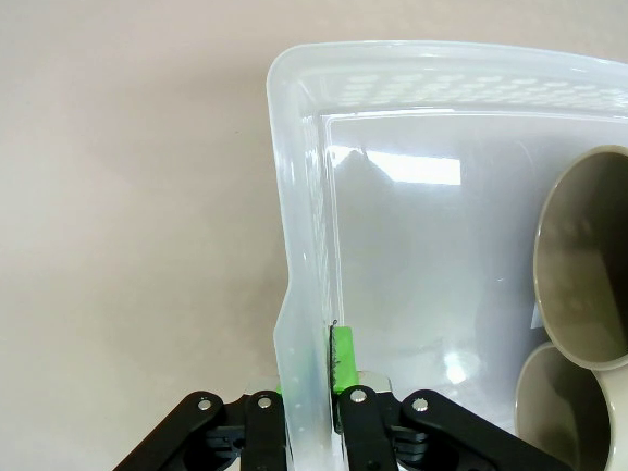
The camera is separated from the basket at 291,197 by 109 mm.
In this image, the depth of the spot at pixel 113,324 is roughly 217 mm.
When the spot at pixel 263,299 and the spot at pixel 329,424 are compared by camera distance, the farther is the spot at pixel 263,299.
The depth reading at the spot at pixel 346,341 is 131 mm.
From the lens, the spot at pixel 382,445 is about 83 mm away.
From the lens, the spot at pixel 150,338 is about 218 mm away.
